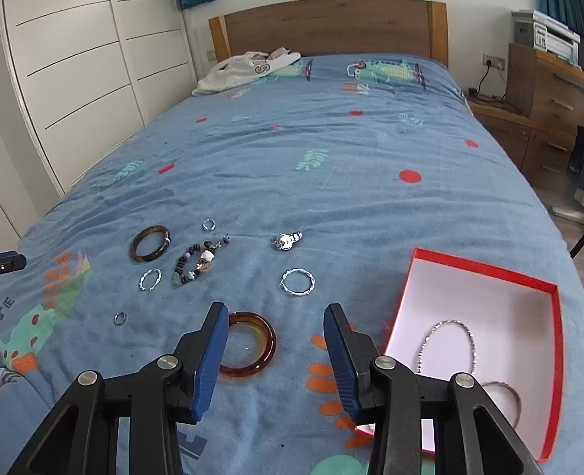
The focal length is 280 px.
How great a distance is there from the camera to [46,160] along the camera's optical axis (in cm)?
84.5

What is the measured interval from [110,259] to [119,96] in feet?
4.383

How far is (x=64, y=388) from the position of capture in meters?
0.226

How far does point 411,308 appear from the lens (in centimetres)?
27.8

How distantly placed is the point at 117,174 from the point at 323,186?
59.2 centimetres

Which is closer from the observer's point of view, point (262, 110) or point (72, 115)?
point (262, 110)

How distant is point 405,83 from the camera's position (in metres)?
1.029

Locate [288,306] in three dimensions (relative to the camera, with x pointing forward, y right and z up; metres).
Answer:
(0.299, -0.003, -0.077)

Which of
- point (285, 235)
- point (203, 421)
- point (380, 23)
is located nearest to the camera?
point (203, 421)

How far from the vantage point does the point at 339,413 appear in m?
0.210

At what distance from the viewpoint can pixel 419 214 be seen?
38.7 cm

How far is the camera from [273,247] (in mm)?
373

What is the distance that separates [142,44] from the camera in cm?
123.1

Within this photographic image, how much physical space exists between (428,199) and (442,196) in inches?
1.26

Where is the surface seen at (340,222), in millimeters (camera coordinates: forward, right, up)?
(395, 70, 22)

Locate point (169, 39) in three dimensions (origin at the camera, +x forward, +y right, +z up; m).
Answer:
(1.441, -0.846, 1.419)

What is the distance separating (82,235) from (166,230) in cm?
24.0

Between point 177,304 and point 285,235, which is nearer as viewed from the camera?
point 177,304

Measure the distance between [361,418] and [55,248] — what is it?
0.680 m

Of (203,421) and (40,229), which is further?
(40,229)

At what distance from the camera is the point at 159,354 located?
0.887 feet

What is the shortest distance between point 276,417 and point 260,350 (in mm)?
73

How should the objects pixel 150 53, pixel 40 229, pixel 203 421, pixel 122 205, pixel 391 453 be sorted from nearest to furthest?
1. pixel 391 453
2. pixel 203 421
3. pixel 122 205
4. pixel 40 229
5. pixel 150 53
